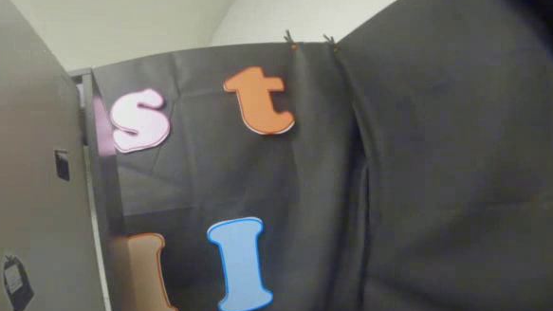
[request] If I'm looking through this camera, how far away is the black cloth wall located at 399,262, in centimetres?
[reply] 71.4 centimeters
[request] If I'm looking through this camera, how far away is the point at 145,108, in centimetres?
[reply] 81.2 centimeters
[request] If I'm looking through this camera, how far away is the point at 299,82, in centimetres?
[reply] 87.9 centimeters
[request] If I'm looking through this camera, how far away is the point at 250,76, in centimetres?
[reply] 87.5 centimeters
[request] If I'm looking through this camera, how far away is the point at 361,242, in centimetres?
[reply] 78.0 centimeters
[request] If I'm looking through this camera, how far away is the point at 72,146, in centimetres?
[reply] 32.1 centimeters
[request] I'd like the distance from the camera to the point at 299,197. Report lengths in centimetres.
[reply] 81.1 centimeters
